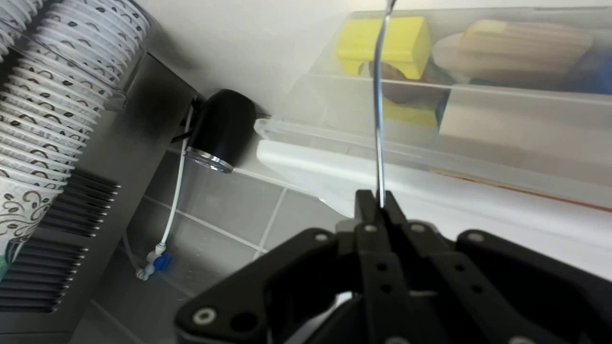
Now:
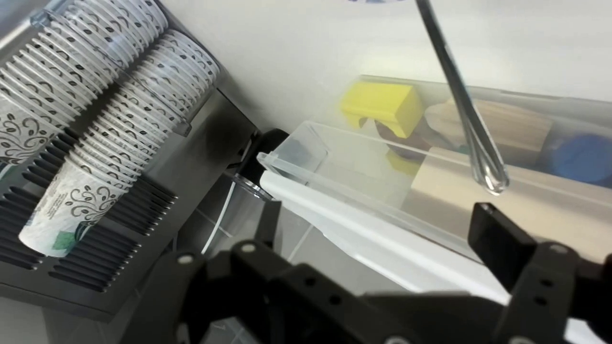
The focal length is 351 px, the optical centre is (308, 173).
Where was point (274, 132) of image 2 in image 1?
[224, 93]
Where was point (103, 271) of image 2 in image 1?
[47, 288]
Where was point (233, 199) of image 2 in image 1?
[185, 177]
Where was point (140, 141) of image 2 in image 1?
[67, 125]
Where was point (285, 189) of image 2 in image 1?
[297, 157]
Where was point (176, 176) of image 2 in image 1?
[113, 161]
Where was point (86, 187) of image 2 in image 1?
[6, 196]
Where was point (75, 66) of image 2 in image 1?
out of view
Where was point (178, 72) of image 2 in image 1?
[98, 30]
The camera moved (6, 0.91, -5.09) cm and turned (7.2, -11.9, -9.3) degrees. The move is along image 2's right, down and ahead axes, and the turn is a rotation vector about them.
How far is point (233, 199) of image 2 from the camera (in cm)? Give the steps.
Match in image 1: (185, 177)
Lens distortion: small
With the camera's turn undone = (185, 177) rotated by (-7.2, 11.9, 9.3) degrees = (259, 207)
Shift in x = 259 - 233 = 26 px
Pixels from centre = 259 - 308 = -49 px
Depth = (focal length * move right - pixels from centre * move ahead) / shift = (351 * 6 - (-49) * (-5.09)) / 26 = (2106 - 249.41) / 26 = 1856.59 / 26 = 71.4 cm
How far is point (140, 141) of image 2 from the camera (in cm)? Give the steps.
Match in image 1: (67, 125)
Lens distortion: small
With the camera's turn undone = (67, 125) rotated by (-7.2, 11.9, 9.3) degrees = (170, 144)
Shift in x = 170 - 140 = 30 px
Pixels from centre = 170 - 308 = -138 px
Depth = (focal length * move right - pixels from centre * move ahead) / shift = (351 * 6 - (-138) * (-5.09)) / 30 = (2106 - 702.42) / 30 = 1403.58 / 30 = 46.8 cm
